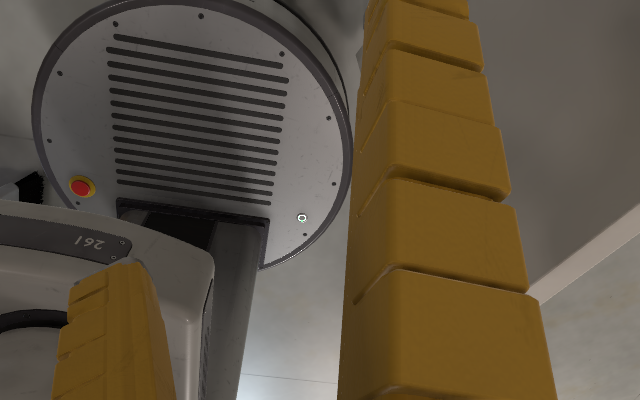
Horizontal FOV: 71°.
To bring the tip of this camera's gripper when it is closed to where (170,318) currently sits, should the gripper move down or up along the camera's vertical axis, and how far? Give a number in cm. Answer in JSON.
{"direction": "down", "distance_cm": 8.0}

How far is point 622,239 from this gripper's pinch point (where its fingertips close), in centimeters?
18.1

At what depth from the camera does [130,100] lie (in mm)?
738

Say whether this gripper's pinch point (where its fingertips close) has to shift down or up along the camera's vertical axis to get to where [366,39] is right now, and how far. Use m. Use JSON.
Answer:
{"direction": "up", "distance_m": 0.041}

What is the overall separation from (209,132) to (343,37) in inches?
14.21

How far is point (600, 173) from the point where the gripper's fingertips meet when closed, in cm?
18.9

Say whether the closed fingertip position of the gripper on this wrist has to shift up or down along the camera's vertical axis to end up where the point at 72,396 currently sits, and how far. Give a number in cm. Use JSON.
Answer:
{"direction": "down", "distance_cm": 3.5}

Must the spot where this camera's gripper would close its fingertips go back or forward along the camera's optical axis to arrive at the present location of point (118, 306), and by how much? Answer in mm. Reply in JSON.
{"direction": "back", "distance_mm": 19}

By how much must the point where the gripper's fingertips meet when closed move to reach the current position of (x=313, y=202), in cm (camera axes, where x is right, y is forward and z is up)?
(-1.3, 71.0, 0.4)

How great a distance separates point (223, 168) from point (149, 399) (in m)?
0.733

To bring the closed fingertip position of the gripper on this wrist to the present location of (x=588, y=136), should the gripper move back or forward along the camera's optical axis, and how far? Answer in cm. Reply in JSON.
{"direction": "forward", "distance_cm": 12.7}

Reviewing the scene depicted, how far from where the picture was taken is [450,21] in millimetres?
77

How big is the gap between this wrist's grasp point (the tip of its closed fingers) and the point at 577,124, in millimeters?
220

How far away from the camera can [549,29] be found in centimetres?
35.7

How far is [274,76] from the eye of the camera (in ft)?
2.349

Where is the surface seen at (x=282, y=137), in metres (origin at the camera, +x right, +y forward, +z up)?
(-0.065, 0.776, 0.109)

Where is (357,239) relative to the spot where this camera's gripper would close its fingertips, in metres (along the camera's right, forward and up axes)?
(0.004, -0.080, 0.003)

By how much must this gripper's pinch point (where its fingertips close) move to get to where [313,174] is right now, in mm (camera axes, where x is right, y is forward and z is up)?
(-13, 676, 56)

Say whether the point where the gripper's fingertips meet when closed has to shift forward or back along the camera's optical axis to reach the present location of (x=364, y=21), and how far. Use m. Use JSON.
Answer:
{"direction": "back", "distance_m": 0.039}

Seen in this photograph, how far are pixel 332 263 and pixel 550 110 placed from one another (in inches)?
39.03
